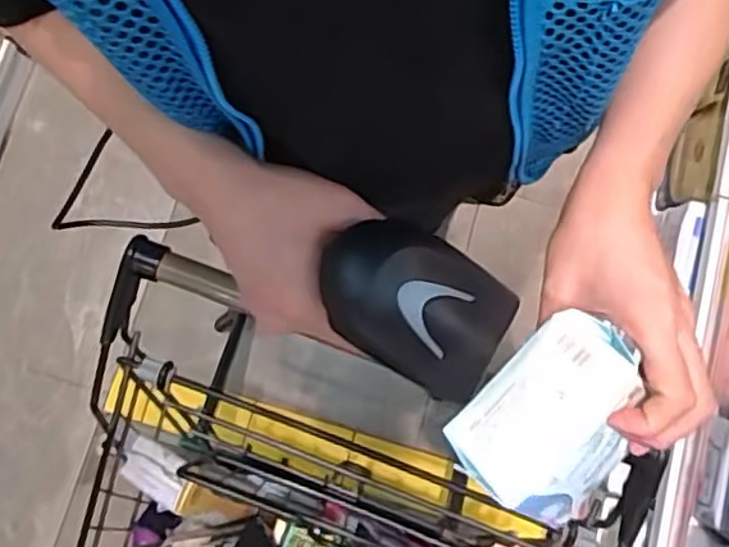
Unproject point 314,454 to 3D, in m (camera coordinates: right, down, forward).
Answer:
(-0.104, 0.353, 1.570)

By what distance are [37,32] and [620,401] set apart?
0.382m

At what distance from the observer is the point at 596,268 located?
0.415m

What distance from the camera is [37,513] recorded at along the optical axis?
167.8 cm

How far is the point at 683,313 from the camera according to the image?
0.403 meters

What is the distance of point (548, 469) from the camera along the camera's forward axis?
41.1 centimetres

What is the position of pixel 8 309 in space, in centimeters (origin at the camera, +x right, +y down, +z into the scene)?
(-79.4, 6.6, 163.8)

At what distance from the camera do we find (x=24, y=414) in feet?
5.371

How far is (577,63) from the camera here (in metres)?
0.338

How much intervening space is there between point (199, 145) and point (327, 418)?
127.3 centimetres

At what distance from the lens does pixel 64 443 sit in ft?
5.432

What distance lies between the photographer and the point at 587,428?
41.3 cm

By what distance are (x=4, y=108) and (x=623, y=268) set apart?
1.582 m

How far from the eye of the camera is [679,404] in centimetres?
38.8

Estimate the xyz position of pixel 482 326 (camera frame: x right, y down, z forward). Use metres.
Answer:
(0.061, 0.024, 0.383)
